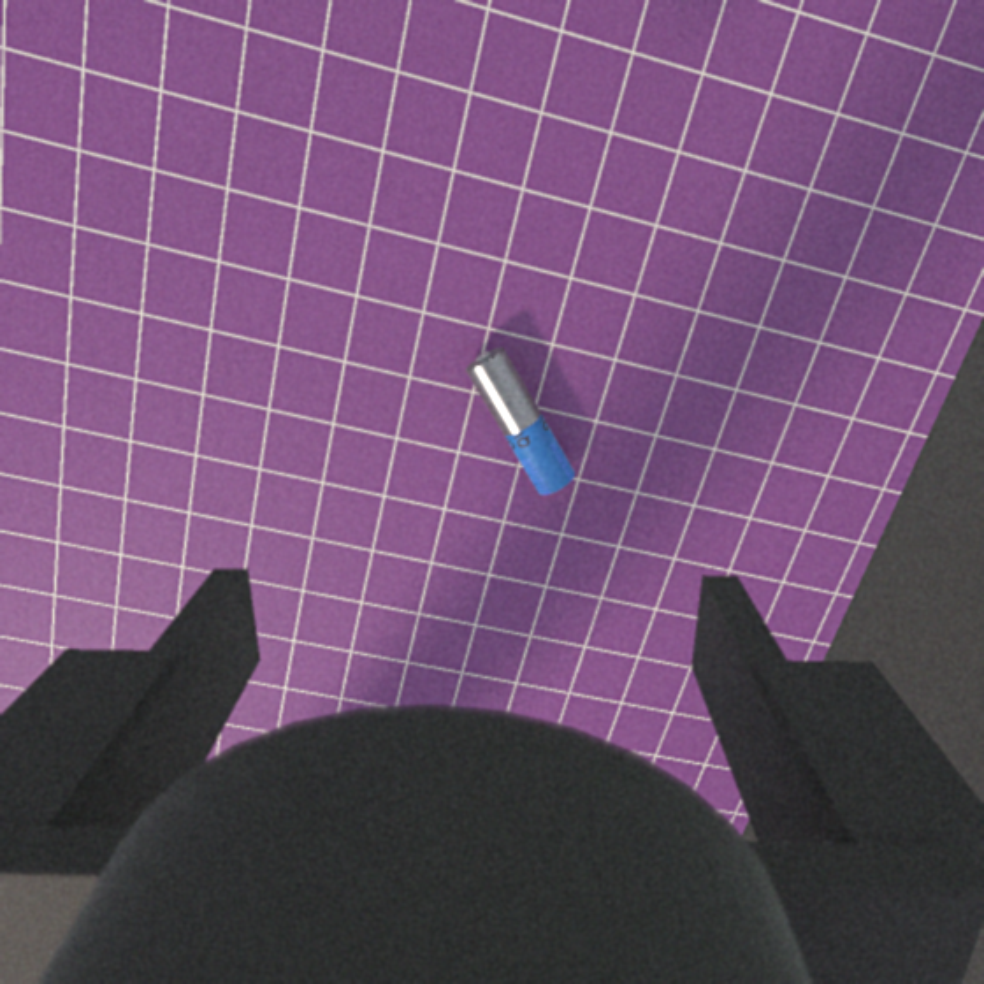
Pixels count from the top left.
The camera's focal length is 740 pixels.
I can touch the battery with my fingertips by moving 0.4 inches right, 0.2 inches up and 4.5 inches forward.
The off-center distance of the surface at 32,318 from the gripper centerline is 5.8 inches left.
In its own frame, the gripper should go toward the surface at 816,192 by 4.0 inches right and 2.9 inches up.
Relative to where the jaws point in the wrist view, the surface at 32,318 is 1.4 inches up.
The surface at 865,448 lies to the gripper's right.
